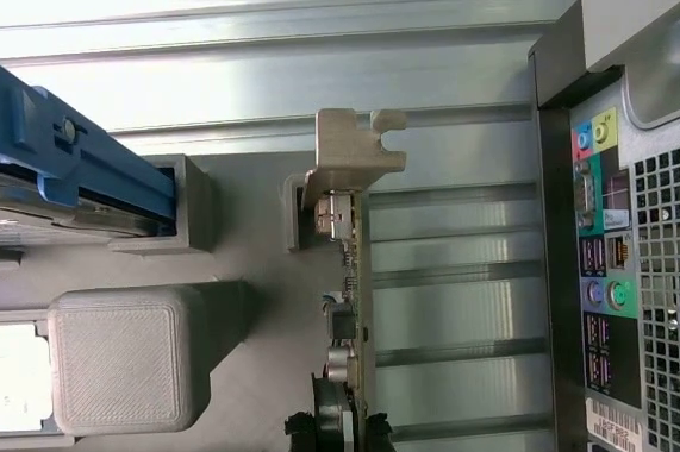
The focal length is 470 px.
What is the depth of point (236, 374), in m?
0.232
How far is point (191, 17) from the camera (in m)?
0.231
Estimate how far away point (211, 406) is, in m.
0.232
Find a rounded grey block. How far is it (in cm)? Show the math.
Position in the image: (129, 358)
Edge pixels: (148, 286), (157, 431)
Apparent span = sqrt((157 - 148)^2 + (431 - 286)^2) = 145 px
Real span ≈ 2.8 cm
Depth = focal length * real span / apparent span = 470 * 2.8 / 145 = 9.1 cm
